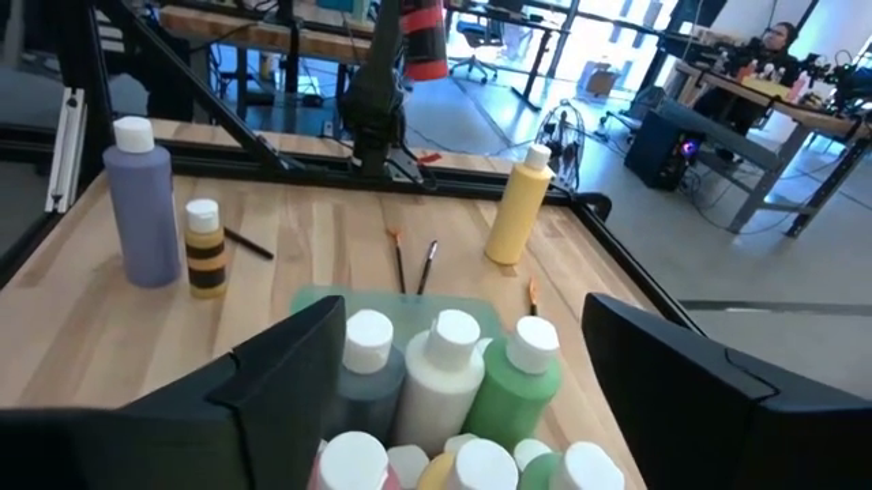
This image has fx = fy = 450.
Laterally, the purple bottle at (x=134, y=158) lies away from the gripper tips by 263 mm left.
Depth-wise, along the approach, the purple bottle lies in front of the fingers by 274 mm.
